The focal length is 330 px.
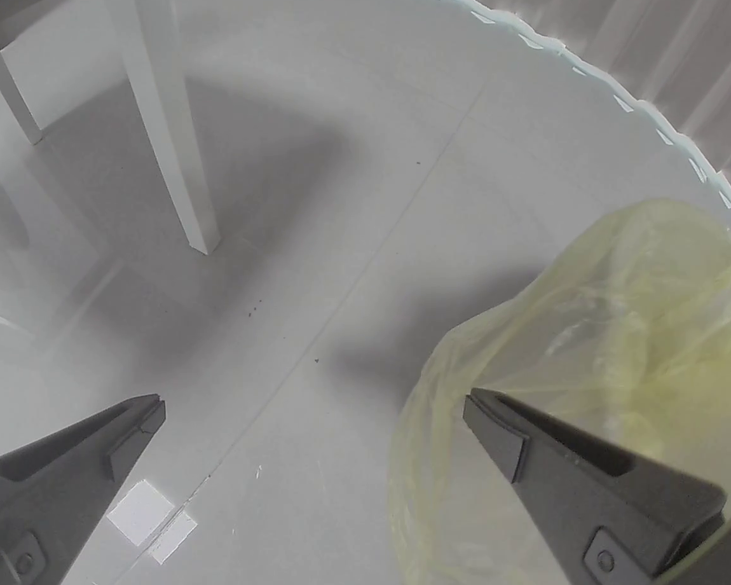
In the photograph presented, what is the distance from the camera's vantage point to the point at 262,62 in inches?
19.01

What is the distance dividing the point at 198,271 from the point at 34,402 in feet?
0.725

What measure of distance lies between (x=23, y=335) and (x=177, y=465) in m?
0.216

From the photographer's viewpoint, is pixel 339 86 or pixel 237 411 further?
pixel 339 86

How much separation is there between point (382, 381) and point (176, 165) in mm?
264

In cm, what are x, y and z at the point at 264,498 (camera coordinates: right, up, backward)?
(-7.9, -17.9, -25.5)

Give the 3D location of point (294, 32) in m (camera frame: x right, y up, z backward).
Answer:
(-0.132, 0.544, -0.549)

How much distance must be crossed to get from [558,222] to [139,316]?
576 mm

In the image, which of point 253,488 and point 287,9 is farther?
point 287,9

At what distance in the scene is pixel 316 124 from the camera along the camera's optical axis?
44.0 cm

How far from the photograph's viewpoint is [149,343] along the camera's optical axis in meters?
0.275

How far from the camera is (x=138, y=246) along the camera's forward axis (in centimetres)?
30.6

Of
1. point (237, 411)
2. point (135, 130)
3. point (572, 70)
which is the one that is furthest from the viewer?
point (572, 70)

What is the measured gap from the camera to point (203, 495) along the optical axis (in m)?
0.242

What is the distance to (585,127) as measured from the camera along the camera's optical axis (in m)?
0.656

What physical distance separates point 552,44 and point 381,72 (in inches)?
29.92

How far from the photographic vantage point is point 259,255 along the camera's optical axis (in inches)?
13.39

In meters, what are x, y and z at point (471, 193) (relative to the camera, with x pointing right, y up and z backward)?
(0.154, 0.136, -0.455)

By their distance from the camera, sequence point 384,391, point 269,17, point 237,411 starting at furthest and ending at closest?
1. point 269,17
2. point 384,391
3. point 237,411

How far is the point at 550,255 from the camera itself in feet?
1.470

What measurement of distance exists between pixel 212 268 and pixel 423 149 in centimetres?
34.9

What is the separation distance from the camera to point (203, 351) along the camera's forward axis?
28.8 centimetres

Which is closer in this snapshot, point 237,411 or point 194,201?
point 194,201
